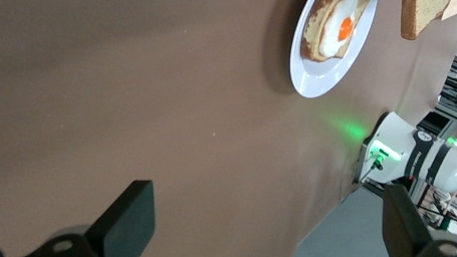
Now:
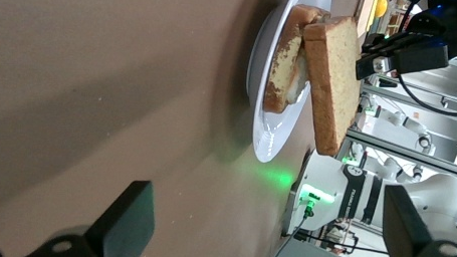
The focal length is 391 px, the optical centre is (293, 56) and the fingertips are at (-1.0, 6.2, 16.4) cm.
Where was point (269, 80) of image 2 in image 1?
[303, 36]
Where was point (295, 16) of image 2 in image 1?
out of view
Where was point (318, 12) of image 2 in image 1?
out of view
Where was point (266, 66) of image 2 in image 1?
[301, 27]
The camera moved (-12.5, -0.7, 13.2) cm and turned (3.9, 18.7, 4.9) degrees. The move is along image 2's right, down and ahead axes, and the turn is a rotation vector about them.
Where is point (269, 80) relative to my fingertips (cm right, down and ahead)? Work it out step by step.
Match in image 1: (303, 36)
Lens distortion: small
With the camera's turn undone = (303, 36) rotated by (-3.9, -18.7, -4.9) degrees = (171, 67)
Parallax in x = 171 - 269 = -98 px
Pixels from centre = 171 - 293 = -122 px
Depth = (focal length · move right - pixels from centre · move ahead) / parallax = (391 · (-12.5) - (-122) · 13.2) / (-98) = (-4887.5 - (-1610.4)) / (-98) = -3277.1 / (-98) = 33.4 cm
Right of the camera = (x - centre x) · depth / focal length = (269 - 293) · 33.4 / 391 = -2.1 cm
Down from the camera = (y - centre y) · depth / focal length = (80 - 56) · 33.4 / 391 = 2.1 cm
Offset = (right, down, depth) - fingertips = (-2.1, 2.1, 33.4) - (-1.0, 6.2, 16.4) = (-1.1, -4.1, 17.0) cm
Between the fingers? no
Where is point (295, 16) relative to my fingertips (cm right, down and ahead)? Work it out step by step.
Match in image 1: out of view, so can't triangulate
Estimated depth ≈ 33.9 cm
Right of the camera = (x - centre x) · depth / focal length = (295 - 293) · 33.9 / 391 = 0.2 cm
Down from the camera = (y - centre y) · depth / focal length = (16 - 56) · 33.9 / 391 = -3.5 cm
Offset = (right, down, depth) - fingertips = (0.2, -3.5, 33.9) - (-1.0, 6.2, 16.4) = (1.2, -9.7, 17.5) cm
Between the fingers? no
